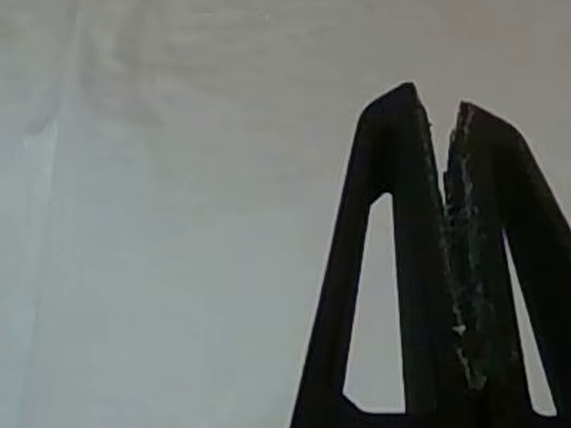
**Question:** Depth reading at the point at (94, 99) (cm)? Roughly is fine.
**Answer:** 40 cm.

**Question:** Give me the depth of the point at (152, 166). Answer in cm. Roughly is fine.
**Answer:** 38 cm.

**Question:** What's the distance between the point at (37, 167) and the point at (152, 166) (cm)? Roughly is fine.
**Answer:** 7 cm.

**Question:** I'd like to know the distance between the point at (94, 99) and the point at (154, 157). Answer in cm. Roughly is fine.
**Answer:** 4 cm.

